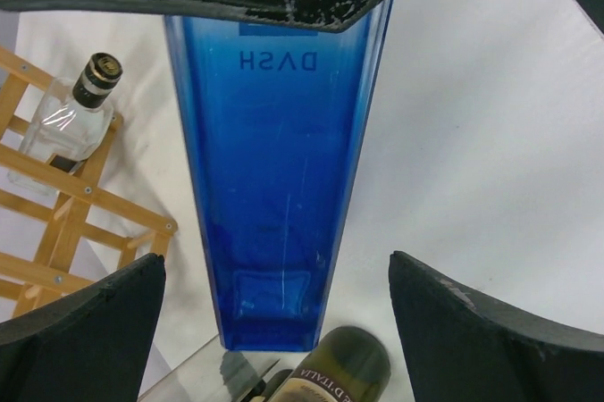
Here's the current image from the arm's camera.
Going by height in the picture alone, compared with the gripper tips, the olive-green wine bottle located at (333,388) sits lower.
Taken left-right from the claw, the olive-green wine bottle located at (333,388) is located 4.5 cm to the right.
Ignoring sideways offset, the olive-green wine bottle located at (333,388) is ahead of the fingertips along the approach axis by 0.6 cm.
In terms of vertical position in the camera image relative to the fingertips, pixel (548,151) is further up.
